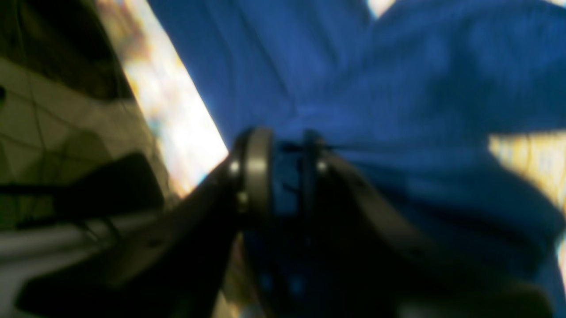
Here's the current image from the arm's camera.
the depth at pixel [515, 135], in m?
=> Looks like 0.145 m.
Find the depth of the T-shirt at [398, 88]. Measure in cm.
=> Roughly 14.8 cm.
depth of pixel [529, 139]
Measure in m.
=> Roughly 0.151 m.
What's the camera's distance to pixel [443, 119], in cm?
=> I'd say 14.3 cm.
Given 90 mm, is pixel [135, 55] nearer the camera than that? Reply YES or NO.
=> NO
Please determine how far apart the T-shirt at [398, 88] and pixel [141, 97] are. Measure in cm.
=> Around 19.6 cm.
